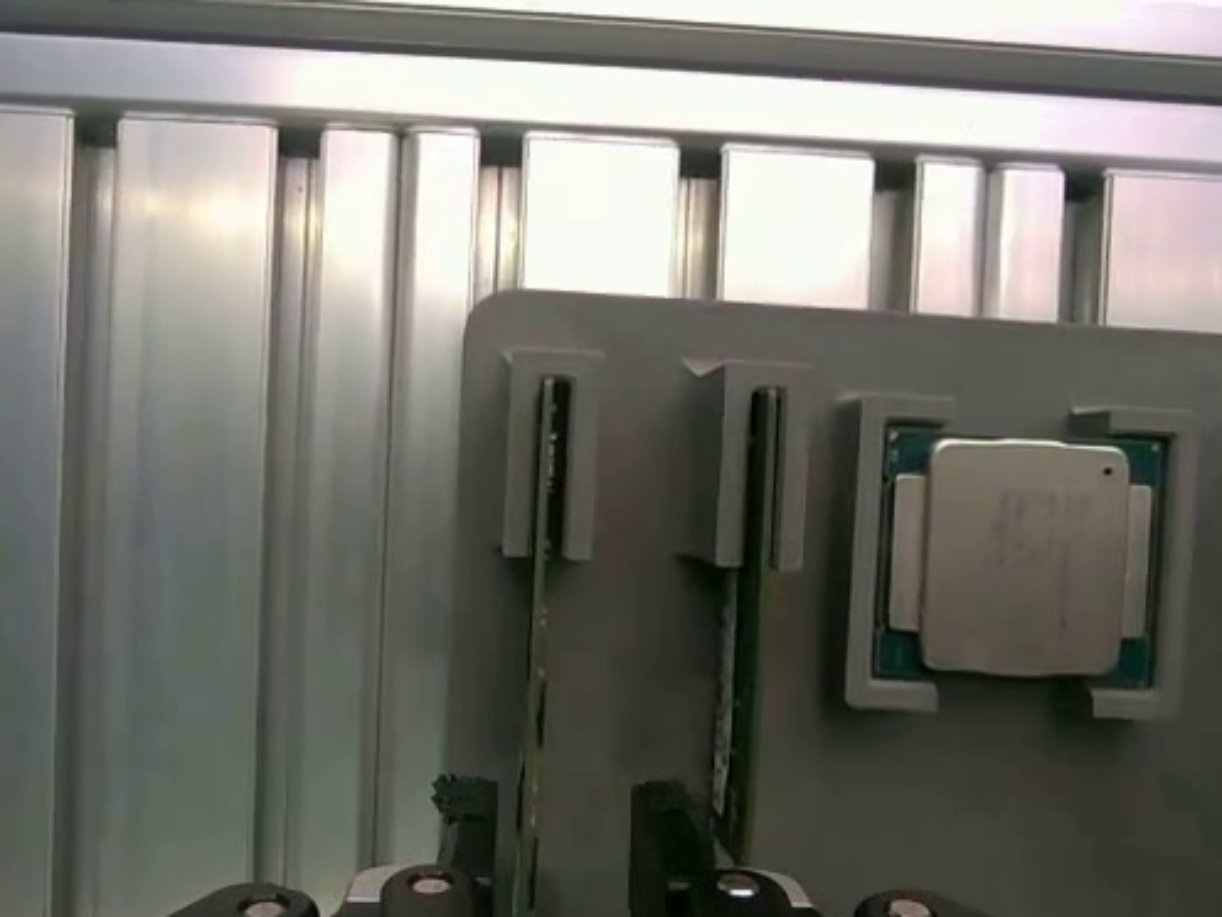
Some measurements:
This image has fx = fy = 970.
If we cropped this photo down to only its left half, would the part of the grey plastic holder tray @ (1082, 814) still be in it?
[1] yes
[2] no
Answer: 2
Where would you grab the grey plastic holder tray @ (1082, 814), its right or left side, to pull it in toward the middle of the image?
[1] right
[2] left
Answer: 2
